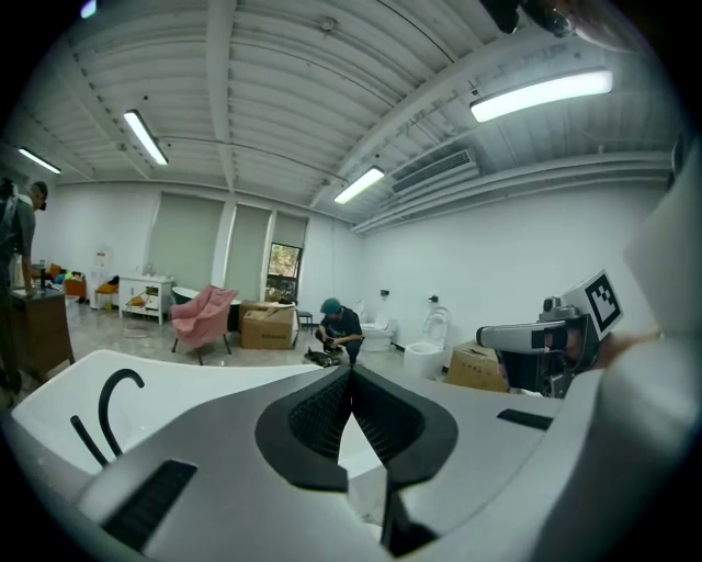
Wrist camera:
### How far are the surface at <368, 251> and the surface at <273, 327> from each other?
2.9 m

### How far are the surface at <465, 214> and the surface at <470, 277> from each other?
1.0 m

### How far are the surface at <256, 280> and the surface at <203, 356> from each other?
2.0 m

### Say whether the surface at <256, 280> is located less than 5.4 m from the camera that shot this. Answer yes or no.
yes

